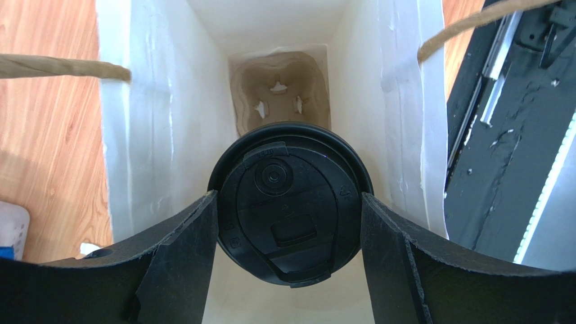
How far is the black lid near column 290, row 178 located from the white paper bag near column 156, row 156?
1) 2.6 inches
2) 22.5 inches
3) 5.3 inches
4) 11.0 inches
1
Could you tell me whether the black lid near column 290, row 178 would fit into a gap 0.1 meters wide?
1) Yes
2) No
1
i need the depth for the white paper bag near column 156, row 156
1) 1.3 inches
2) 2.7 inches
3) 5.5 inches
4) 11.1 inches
3
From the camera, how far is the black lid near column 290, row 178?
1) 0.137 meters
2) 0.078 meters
1
